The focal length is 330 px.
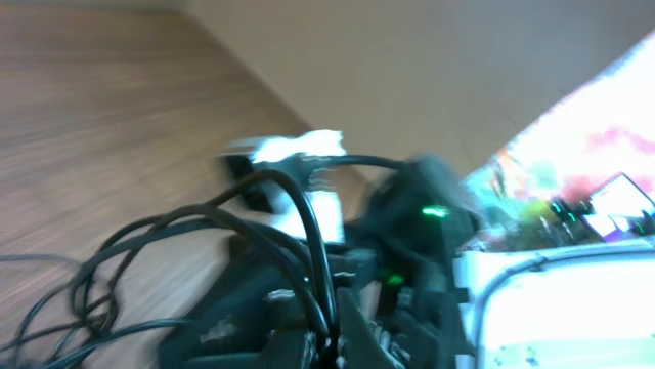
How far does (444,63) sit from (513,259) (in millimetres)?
548

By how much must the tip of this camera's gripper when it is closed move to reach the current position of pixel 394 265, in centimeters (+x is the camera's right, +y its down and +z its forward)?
(5.0, 2.5, 14.9)

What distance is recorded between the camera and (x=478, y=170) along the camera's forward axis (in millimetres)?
773

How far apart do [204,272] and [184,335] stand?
28.8cm

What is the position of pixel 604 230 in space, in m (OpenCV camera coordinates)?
(1.743, 0.281, 2.071)

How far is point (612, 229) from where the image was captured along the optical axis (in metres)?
2.054

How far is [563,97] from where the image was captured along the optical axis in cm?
66.0

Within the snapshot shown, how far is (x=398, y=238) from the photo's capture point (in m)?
0.236

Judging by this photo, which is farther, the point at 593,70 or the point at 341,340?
the point at 593,70

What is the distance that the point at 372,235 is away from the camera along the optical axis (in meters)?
0.242

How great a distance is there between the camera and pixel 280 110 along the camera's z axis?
804mm

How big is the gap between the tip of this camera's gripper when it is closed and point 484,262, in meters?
0.217

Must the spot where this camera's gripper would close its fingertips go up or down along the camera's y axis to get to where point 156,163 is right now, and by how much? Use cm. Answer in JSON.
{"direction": "up", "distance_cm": 6.5}

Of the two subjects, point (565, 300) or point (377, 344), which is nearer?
point (377, 344)

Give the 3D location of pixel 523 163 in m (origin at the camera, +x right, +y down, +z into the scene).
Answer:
(1.286, -0.145, 2.172)

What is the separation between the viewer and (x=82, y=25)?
54.6 cm

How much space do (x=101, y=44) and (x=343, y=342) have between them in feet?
2.198

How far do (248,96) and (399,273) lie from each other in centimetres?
61.0

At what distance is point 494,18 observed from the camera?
0.640 metres

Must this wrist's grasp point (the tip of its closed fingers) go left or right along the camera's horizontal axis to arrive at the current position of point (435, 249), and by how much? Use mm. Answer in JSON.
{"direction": "right", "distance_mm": 77}

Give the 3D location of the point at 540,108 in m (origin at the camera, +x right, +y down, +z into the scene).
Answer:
(0.439, -0.160, 0.680)

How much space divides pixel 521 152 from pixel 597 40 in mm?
1720

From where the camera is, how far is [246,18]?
78.4 centimetres

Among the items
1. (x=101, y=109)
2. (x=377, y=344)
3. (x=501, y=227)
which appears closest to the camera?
(x=377, y=344)

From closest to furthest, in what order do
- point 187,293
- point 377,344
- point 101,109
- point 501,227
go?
1. point 377,344
2. point 187,293
3. point 101,109
4. point 501,227

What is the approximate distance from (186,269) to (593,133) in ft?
7.829
